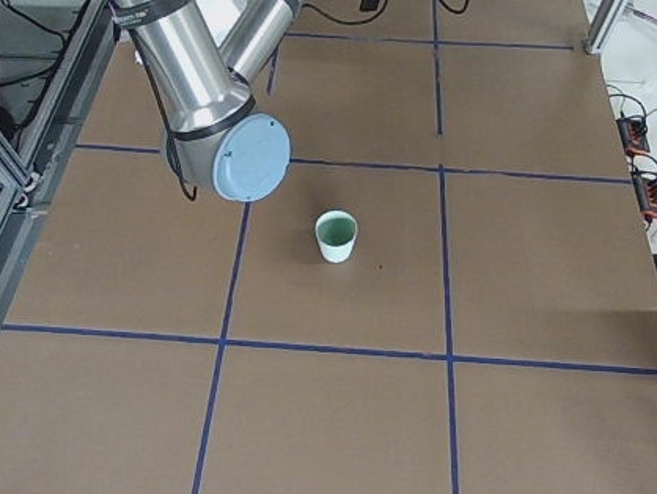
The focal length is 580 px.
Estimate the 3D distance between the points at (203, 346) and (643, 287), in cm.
81.5
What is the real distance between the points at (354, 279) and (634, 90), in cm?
95.1
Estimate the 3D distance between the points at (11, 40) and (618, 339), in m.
2.576
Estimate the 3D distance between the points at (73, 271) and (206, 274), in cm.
25.5
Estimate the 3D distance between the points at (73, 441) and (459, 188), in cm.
84.1
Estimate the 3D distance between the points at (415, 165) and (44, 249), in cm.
76.4
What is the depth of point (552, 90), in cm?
137.2
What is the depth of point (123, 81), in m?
1.387
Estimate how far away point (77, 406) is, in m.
0.960
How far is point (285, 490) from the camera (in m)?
0.891
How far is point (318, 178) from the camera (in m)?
1.223
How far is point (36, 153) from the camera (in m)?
2.204
